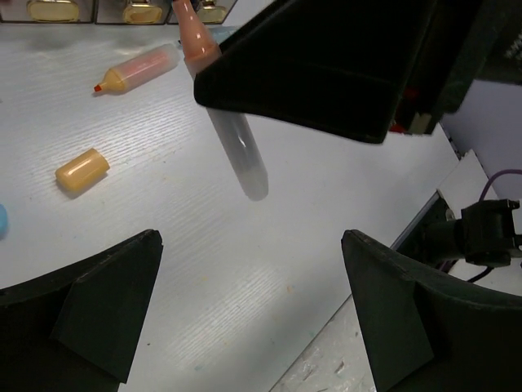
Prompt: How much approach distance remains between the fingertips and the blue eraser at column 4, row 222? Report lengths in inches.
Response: approx. 2.4in

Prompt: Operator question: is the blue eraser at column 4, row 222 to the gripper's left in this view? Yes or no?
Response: yes

